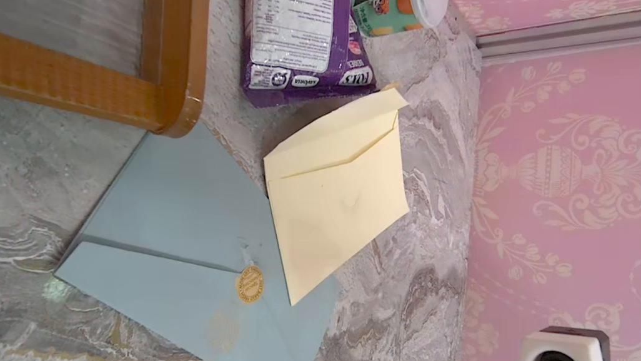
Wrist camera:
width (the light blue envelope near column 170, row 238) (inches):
4.3
